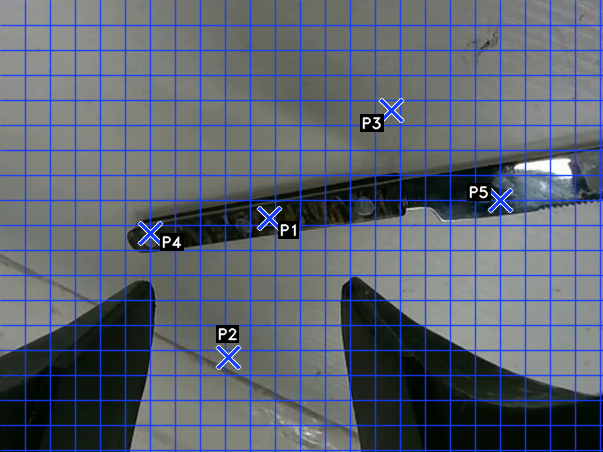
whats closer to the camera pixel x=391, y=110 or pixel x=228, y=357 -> Pixel x=391, y=110
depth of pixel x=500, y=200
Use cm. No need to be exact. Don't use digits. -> Sixteen centimetres
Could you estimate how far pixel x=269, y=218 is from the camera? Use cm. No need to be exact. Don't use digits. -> Nineteen centimetres
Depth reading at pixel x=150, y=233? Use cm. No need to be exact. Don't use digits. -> Twenty-one centimetres
